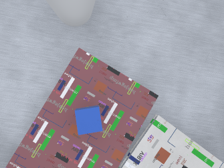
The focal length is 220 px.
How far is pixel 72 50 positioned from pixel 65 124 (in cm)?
9.6

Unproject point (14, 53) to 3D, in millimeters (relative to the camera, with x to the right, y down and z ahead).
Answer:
(-126, -39, 281)

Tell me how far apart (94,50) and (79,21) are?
4.2 centimetres

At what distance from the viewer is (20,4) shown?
11.15 inches

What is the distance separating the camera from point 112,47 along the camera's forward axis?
0.964 ft

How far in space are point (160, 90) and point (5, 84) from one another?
20.4 cm

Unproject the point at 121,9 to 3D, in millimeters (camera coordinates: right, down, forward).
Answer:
(13, -101, 297)

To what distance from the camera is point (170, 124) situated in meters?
0.286

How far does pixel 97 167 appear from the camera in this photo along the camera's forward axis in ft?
0.888

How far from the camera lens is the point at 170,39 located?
30.2 cm

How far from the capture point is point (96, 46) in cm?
29.2

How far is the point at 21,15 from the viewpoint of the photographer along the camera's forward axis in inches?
11.14

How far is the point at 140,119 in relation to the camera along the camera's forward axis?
27.8 centimetres
